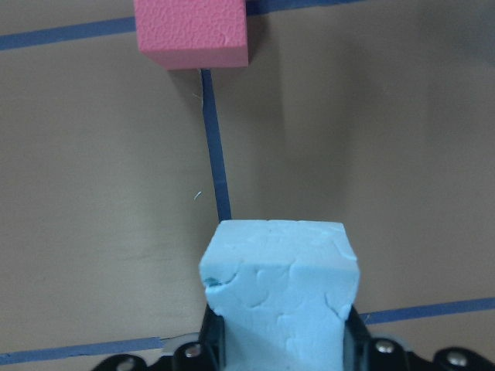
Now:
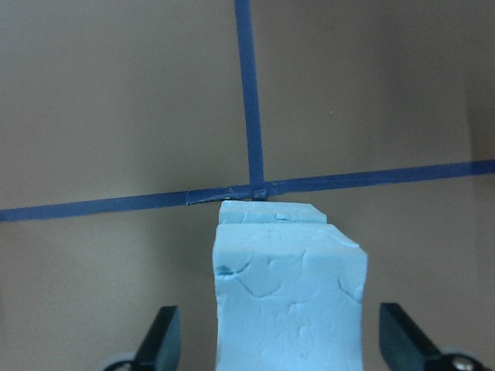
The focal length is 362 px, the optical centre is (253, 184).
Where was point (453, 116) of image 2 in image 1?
out of view
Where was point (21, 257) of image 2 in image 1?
[300, 49]
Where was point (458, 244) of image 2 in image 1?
out of view
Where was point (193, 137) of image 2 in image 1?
out of view
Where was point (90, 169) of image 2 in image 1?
out of view
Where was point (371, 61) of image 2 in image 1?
out of view
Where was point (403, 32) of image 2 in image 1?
out of view
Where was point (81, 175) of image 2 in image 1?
out of view
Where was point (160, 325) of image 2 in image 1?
on the gripper
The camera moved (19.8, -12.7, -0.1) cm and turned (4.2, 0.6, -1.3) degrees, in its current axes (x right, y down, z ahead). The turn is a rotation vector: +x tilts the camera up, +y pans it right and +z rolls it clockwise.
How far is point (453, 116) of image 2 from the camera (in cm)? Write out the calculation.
Same point in image 1: out of view, so can't triangulate
Depth: about 24.6 cm
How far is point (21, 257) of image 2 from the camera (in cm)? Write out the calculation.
Same point in image 1: (300, 49)
Lens distortion: small
With the camera's turn undone = (300, 49) rotated by (-4.2, -0.6, 1.3) degrees = (298, 80)
Disparity in x = 298 - 21 = 277 px
Pixels from centre = 298 - 253 = 45 px
Depth = (focal length * move right - pixels from centre * move ahead) / disparity = (362 * 19.8 - 45 * (-0.1)) / 277 = (7167.6 - (-4.5)) / 277 = 7172.1 / 277 = 25.9 cm
